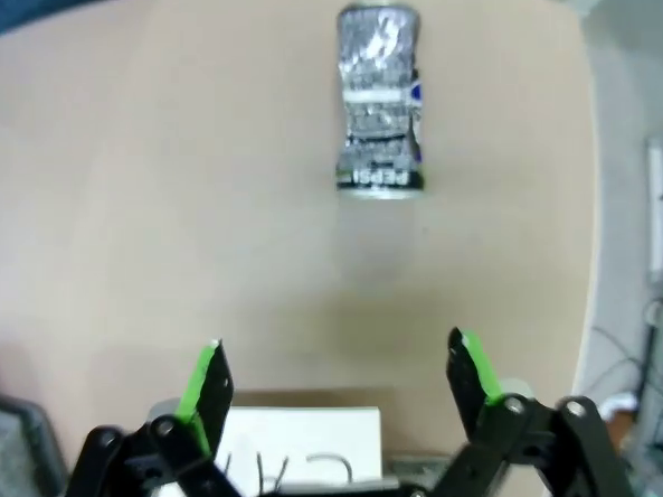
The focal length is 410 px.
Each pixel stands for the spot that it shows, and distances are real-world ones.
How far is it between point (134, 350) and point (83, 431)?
0.099 meters

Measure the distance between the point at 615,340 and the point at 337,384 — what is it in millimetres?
1252

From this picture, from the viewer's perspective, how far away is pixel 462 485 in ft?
0.231

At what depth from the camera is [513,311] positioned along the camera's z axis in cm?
24.8

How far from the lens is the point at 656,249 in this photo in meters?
1.035

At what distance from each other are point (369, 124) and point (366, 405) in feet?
0.575

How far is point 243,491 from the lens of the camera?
0.603 ft

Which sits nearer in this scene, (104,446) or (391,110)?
(104,446)

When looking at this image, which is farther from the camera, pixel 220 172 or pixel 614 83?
pixel 614 83

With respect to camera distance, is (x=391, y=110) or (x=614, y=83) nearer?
(x=391, y=110)

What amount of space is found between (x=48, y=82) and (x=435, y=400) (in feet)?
1.242

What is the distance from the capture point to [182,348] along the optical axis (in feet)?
0.843

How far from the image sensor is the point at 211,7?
0.802 ft

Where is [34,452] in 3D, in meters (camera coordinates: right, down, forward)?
(-0.256, 0.175, 0.251)

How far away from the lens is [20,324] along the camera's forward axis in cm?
26.2

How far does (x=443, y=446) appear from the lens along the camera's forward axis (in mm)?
254

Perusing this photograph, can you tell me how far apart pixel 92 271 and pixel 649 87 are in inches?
63.22

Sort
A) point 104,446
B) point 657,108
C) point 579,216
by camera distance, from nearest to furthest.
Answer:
1. point 104,446
2. point 579,216
3. point 657,108

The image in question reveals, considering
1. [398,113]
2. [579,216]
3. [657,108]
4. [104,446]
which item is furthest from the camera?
[657,108]

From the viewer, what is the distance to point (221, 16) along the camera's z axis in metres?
0.245

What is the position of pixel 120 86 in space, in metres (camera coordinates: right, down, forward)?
(-0.152, -0.117, 0.250)

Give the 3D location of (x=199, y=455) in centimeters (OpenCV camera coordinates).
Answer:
(-3.0, 4.8, 8.2)

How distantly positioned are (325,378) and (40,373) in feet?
0.778
